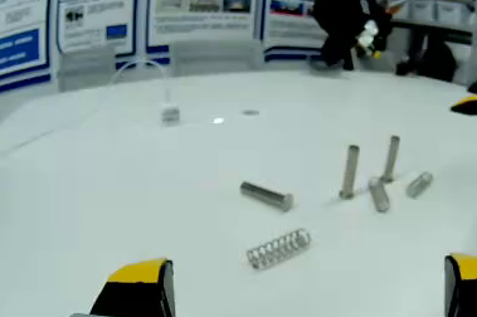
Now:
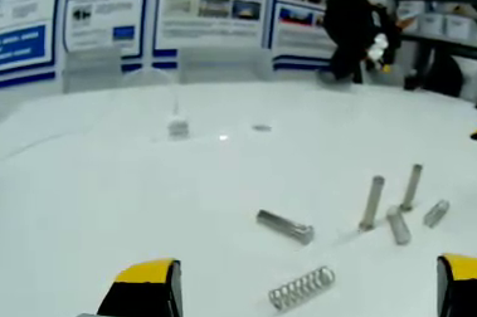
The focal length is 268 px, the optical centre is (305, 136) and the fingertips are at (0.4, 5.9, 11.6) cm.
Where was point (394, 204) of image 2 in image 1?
[375, 175]
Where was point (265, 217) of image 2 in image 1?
[248, 188]
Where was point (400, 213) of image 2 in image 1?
[382, 184]
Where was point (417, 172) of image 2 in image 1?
[395, 144]
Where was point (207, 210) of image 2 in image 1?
[195, 186]
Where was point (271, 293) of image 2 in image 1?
[249, 253]
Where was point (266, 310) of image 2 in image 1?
[247, 268]
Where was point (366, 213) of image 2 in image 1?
[345, 182]
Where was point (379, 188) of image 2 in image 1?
[355, 156]
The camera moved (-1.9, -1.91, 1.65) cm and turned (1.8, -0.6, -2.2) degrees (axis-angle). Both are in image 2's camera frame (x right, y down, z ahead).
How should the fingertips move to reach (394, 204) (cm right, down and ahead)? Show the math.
Match in image 1: (375, 175)
Lens distortion: too large to triangulate
Depth by eye: about 31.1 cm
Right of the camera: about 11.0 cm
Down from the camera: about 8.4 cm
From the fingertips = (right, down, depth) - fingertips = (11.0, 8.4, 31.1) - (0.4, 5.9, 11.6) = (10.6, 2.5, 19.5) cm
Would closing now pinch that exact spot? no
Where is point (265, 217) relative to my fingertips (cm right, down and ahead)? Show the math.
Match in image 1: (248, 188)
Lens distortion: too large to triangulate
Depth by eye: about 24.9 cm
Right of the camera: about -3.8 cm
Down from the camera: about 7.9 cm
From the fingertips = (right, down, depth) - fingertips = (-3.8, 7.9, 24.9) - (0.4, 5.9, 11.6) = (-4.2, 2.0, 13.3) cm
Would closing now pinch that exact spot? no
